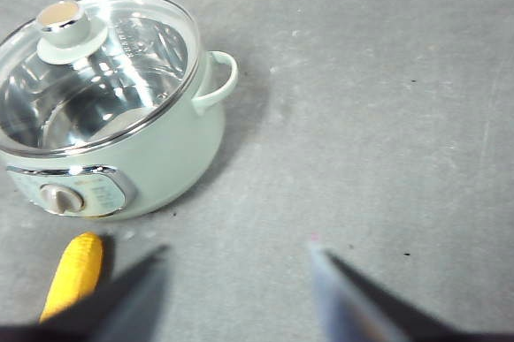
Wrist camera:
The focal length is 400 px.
How far is the pot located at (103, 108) laterally from where the fingertips are in metres? Round it. Answer: Left by 0.18 m
Depth to the pot, please. In metres, please. Round it. Answer: 0.49 m
